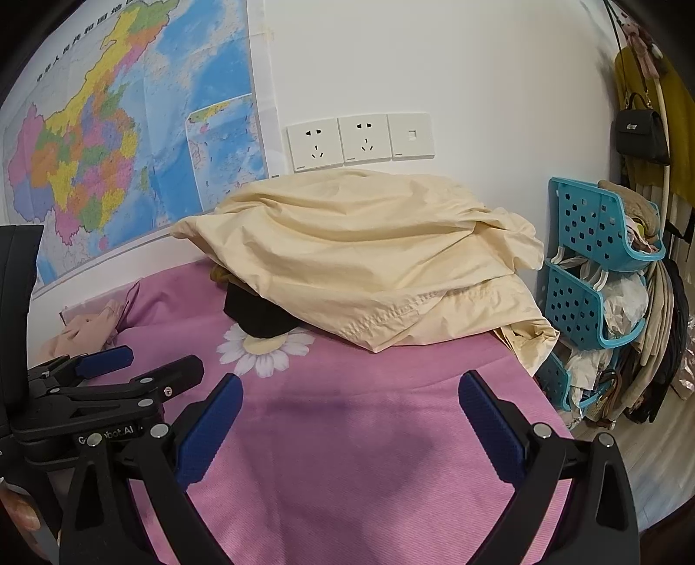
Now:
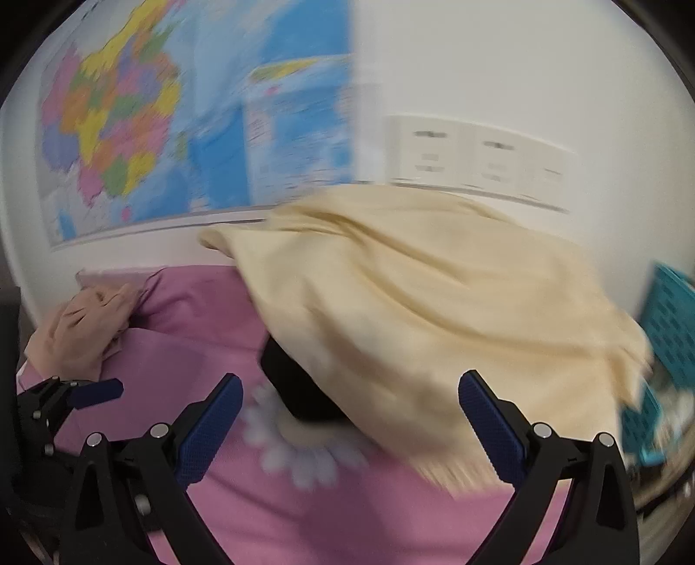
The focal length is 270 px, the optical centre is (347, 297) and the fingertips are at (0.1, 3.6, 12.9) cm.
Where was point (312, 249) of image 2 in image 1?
[244, 215]
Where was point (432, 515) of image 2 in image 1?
[363, 370]
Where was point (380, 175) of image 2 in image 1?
[284, 169]
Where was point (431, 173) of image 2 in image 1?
[318, 158]
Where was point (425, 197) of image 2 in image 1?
[317, 175]
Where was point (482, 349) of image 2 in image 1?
[360, 243]
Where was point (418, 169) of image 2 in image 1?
[308, 158]
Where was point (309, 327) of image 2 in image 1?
[246, 255]
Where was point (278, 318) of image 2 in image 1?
[227, 256]
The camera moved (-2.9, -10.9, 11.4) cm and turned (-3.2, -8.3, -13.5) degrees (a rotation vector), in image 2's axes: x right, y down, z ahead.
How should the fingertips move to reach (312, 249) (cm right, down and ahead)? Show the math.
In image 1: (244, 215)
Lens distortion: too large to triangulate
Depth by eye: about 21.6 cm
Right of the camera = (x - centre x) * depth / focal length = (312 - 347) * 21.6 / 270 = -2.8 cm
Down from the camera = (y - centre y) * depth / focal length = (249 - 297) * 21.6 / 270 = -3.8 cm
Offset = (right, down, depth) - fingertips = (-2.8, -3.8, 21.6) - (0.1, 3.6, 12.9) = (-2.9, -7.4, 8.7) cm
Between the fingers? no
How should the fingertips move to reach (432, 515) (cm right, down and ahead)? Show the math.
In image 1: (363, 370)
Lens distortion: too large to triangulate
Depth by eye: about 15.7 cm
Right of the camera: about 6.9 cm
Down from the camera: about 17.7 cm
Offset = (right, down, depth) - fingertips = (6.9, 17.7, 15.7) - (0.1, 3.6, 12.9) = (6.8, 14.1, 2.8) cm
Between the fingers? no
